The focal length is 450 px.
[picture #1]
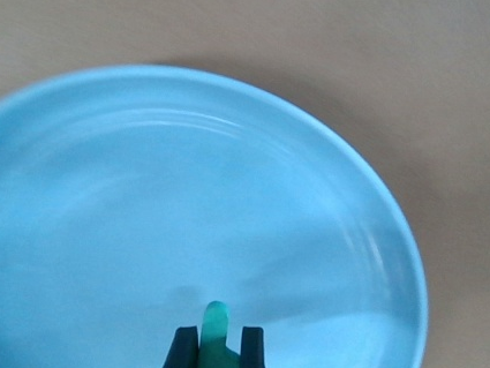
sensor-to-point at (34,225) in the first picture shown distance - 0.168 meters
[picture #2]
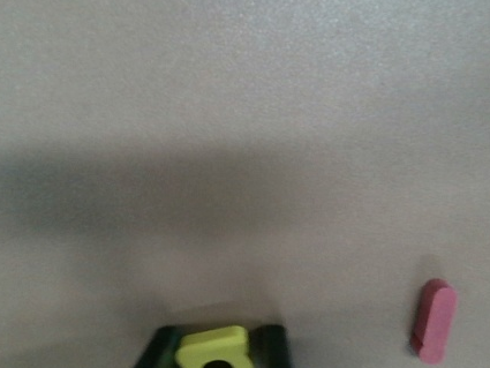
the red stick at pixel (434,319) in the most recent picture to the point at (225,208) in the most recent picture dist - 0.080 meters
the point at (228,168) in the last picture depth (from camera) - 0.142 meters
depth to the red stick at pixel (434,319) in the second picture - 0.149 meters
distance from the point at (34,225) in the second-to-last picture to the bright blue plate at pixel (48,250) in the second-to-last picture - 0.011 meters
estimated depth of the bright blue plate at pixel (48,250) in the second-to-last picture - 0.172 meters
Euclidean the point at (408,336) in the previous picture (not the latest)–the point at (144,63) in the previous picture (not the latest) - 0.142 meters
